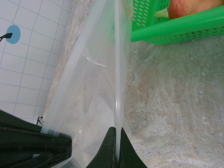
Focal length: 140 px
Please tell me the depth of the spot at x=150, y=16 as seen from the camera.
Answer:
around 0.266m
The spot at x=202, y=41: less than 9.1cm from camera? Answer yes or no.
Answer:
no
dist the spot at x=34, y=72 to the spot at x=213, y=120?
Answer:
around 0.719m
